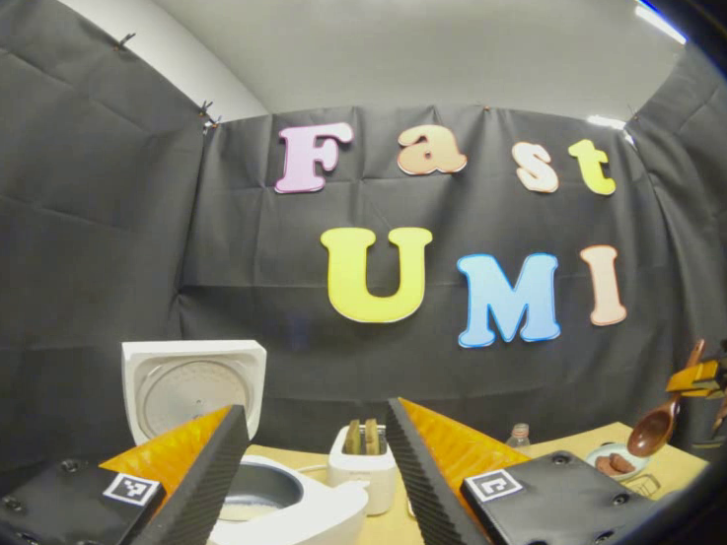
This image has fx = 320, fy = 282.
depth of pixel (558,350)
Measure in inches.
34.5 in

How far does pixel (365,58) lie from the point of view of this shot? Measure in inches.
82.2 in

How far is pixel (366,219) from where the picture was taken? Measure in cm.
104.2 cm

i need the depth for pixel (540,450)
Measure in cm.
68.2 cm

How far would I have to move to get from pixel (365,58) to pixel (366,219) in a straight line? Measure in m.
2.118 m

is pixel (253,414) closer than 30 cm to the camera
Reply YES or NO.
NO

